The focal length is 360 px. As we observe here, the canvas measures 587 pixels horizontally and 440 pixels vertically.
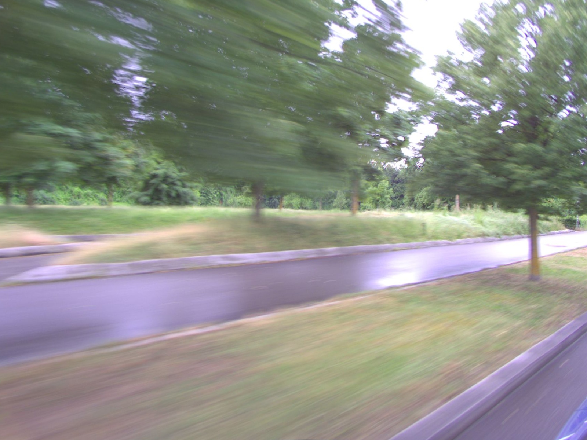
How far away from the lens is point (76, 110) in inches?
62.2

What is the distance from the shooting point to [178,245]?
8398mm

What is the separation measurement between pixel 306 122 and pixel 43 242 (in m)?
10.8

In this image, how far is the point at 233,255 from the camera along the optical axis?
875 cm

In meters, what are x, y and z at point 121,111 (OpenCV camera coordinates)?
(-0.74, -0.46, 1.61)

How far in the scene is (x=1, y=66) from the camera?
57.4 inches

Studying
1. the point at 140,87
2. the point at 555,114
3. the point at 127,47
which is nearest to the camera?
the point at 127,47

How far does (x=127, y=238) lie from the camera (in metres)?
7.96

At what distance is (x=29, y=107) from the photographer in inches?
129

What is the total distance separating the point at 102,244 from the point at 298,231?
5417mm

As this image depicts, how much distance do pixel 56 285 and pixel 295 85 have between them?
20.3 feet

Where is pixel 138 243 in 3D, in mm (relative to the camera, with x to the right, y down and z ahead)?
(-3309, 480, 7963)

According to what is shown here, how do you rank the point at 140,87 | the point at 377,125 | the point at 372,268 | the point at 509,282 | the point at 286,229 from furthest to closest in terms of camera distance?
1. the point at 286,229
2. the point at 372,268
3. the point at 509,282
4. the point at 377,125
5. the point at 140,87

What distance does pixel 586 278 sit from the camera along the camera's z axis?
7.90 metres

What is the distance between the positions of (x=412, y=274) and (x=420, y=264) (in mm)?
1518

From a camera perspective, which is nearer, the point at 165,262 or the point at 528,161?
the point at 528,161

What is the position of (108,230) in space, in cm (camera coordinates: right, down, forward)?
(-407, 22, 818)

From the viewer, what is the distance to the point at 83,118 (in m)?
1.64

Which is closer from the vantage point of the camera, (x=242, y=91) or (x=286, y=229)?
(x=242, y=91)

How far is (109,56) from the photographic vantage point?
1.25m

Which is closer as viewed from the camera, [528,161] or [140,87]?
[140,87]

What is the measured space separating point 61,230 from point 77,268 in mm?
8824

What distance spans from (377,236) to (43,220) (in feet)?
41.5
